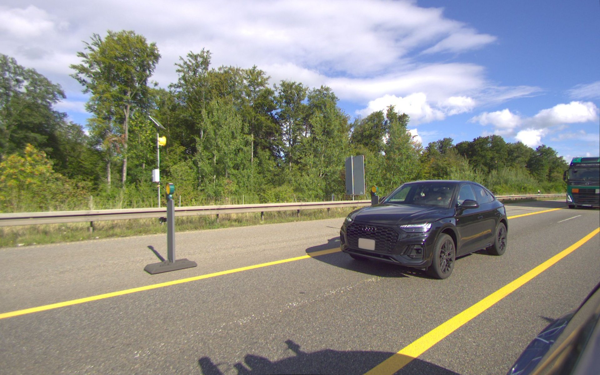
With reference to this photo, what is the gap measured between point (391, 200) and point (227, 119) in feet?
69.5

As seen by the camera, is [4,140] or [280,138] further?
[280,138]

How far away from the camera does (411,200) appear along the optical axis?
7410mm

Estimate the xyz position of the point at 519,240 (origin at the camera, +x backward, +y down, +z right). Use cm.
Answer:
(-862, 151, 620)

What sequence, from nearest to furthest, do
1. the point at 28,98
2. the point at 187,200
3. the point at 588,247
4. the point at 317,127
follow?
1. the point at 588,247
2. the point at 187,200
3. the point at 317,127
4. the point at 28,98

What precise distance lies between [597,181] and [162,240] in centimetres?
2878

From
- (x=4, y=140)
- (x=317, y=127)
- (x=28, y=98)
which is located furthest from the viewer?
(x=28, y=98)

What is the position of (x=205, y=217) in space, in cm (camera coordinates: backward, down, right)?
(-1084, 114, -318)

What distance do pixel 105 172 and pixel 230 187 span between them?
38.5 meters

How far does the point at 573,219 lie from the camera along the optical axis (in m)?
14.6

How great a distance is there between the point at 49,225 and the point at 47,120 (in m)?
58.4

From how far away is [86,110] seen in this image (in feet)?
170

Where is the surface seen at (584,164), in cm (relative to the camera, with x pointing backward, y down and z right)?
(-2292, -139, 2128)

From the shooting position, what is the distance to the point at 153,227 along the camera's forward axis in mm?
9770

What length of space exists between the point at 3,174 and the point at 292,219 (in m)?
15.4

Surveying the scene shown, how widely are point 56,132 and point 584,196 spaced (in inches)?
3055

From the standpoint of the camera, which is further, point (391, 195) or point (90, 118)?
point (90, 118)

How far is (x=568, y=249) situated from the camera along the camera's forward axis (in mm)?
7484

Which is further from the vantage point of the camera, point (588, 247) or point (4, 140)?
point (4, 140)

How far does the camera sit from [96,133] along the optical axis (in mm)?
45277

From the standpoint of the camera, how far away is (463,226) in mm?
5496

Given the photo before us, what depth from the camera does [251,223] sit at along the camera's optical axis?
38.9 ft

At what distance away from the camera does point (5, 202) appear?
1727 centimetres
